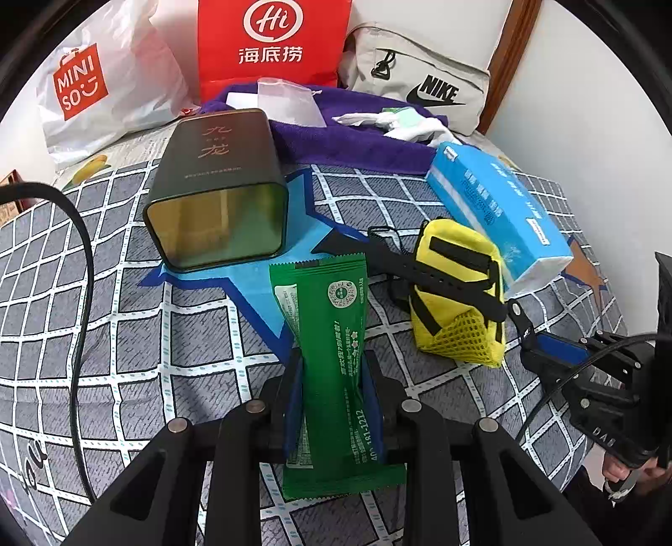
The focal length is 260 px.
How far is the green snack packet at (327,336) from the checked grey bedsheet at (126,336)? 12.0 cm
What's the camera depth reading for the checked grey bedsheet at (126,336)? 11.6 cm
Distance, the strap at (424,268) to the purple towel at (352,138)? 14.7 cm
